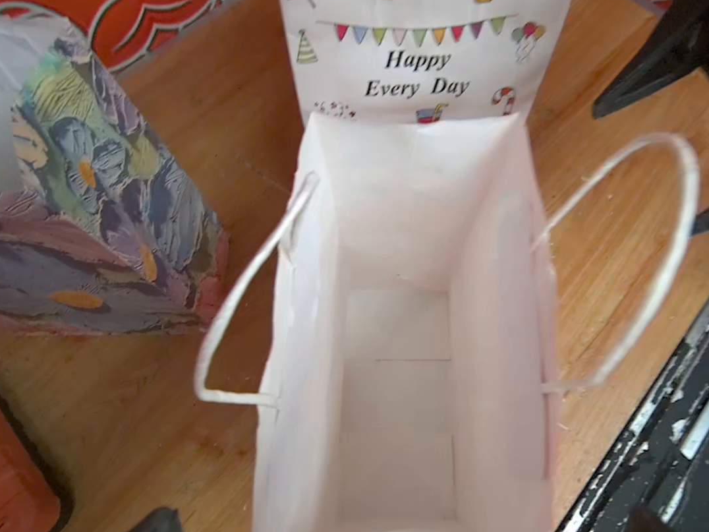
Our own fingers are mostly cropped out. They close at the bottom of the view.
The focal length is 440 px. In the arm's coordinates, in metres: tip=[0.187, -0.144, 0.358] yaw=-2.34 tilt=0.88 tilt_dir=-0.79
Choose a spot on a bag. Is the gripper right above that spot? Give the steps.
Bag: pixel (425, 5)
Where the gripper would land: (394, 495)
Offset right in the picture: about 0.022 m
Offset up in the picture: about 0.301 m
Picture right, in the arm's axes = (cos(yaw), sin(yaw)) = (cos(-2.34), sin(-2.34)) = (-0.696, -0.718)
Picture up, in the arm's axes = (-sin(yaw), cos(yaw)) = (0.718, -0.696)
Move = offset right * picture right + offset up * picture up = 0.022 * (-0.696, -0.718) + 0.301 * (0.718, -0.696) = (0.201, -0.225) m
Goal = tip + move = (0.187, -0.144) + (0.201, -0.225) = (0.388, -0.369) m
Distance to move = sqrt(0.201^2 + (-0.225)^2) = 0.302 m
Lined up (within 0.02 m)? 0.302 >= 0.02, so no
